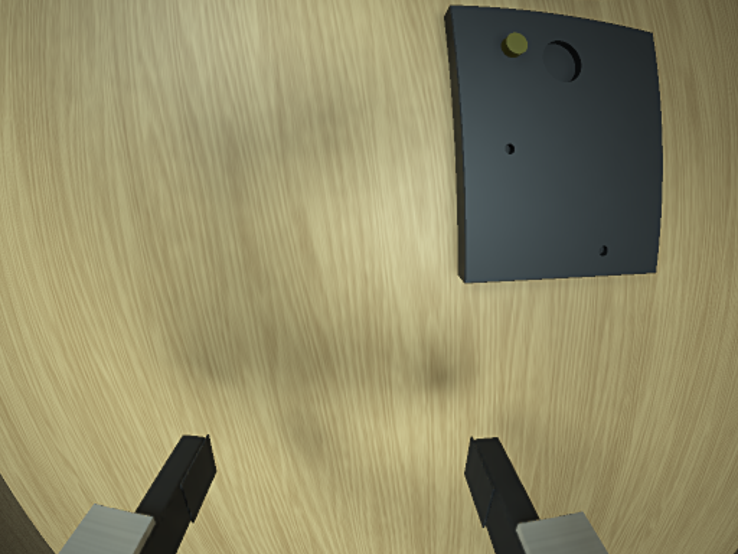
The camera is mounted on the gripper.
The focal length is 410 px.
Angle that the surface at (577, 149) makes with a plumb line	90°
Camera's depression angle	74°
